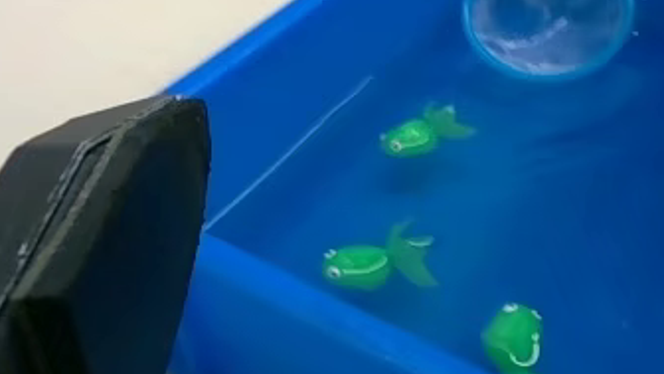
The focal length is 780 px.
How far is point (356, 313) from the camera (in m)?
0.183
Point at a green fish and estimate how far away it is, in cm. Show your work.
Pixel: (362, 266)
Edges: (324, 260), (426, 253)
Size in the image = √((426 − 324)² + (260 − 253)²) = 102 px
True size ≈ 3.5 cm
Distance = focal length × true size ÷ size in the image = 780 × 3.5 ÷ 102 = 26.8 cm
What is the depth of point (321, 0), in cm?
28.0
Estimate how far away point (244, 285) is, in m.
0.191
